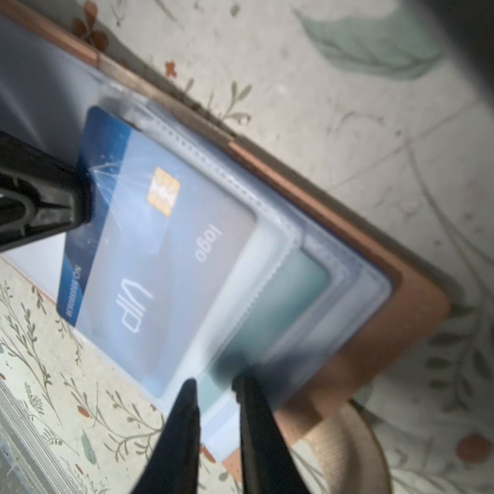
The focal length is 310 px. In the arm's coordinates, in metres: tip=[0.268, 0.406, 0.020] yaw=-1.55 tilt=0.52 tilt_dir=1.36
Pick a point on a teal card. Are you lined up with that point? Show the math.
Teal card: at (278, 294)
Going straight down, the gripper lands at: (229, 394)
Error right in the image ≈ 0.013 m
Error up in the image ≈ 0.037 m
Image right, in the arm's axes = (cos(yaw), sin(yaw)) = (cos(-1.55), sin(-1.55)) = (0.021, -1.000)
Image up, in the arm's axes = (-sin(yaw), cos(yaw)) = (1.000, 0.021)
Move = error right · image right + error up · image up = 0.013 · (0.021, -1.000) + 0.037 · (1.000, 0.021) = (0.037, -0.012) m
Target = tip + move = (0.268, 0.406) + (0.037, -0.012) = (0.305, 0.394) m
Distance to move = √(0.037² + (-0.012)²) = 0.039 m
Lined up (within 0.02 m)? 0.039 ≥ 0.02, so no
